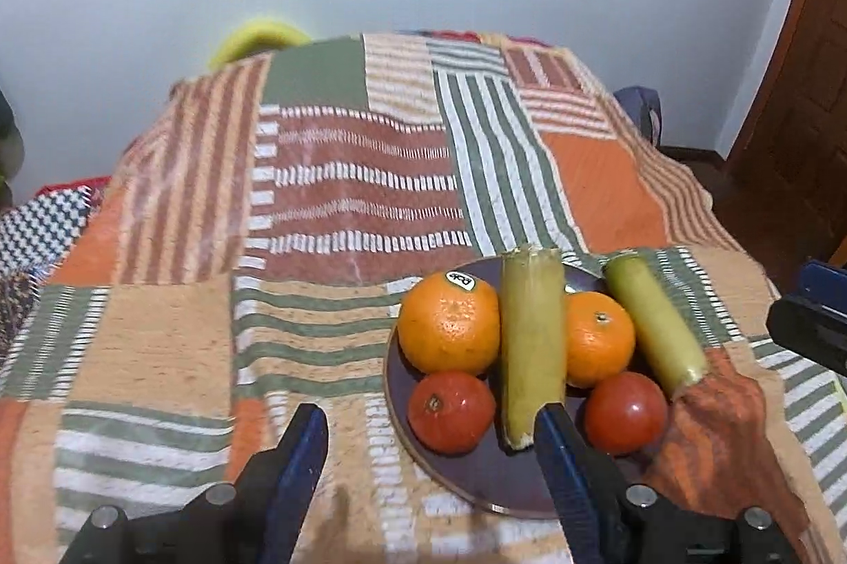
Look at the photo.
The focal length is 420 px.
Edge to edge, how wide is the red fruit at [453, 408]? ~4 cm
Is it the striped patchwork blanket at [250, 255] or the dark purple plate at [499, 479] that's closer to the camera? the dark purple plate
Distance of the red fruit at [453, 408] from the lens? ~21 cm
